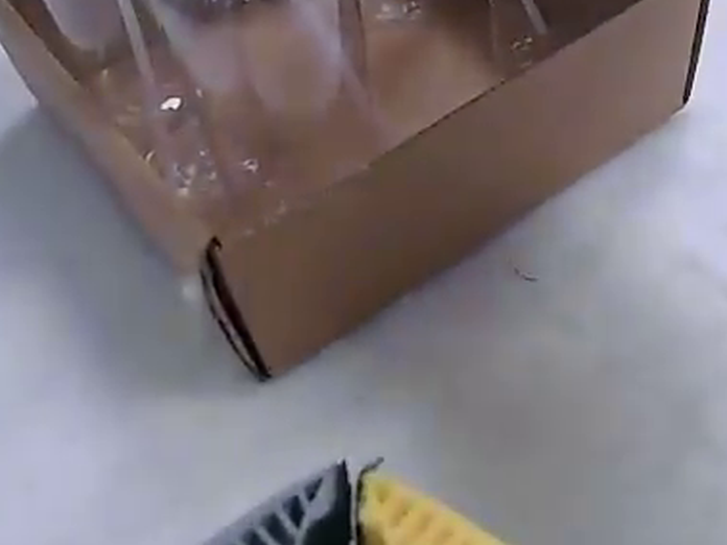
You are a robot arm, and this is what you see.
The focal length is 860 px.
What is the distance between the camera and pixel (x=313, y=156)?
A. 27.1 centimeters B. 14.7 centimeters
A
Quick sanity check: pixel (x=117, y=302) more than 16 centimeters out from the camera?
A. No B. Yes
B
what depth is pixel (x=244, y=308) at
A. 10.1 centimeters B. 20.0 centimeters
B
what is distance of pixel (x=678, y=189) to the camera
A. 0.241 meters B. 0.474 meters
A
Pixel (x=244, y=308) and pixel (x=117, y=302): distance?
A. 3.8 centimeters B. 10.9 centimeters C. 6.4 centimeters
C
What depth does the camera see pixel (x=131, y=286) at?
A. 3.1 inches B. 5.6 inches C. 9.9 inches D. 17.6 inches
C
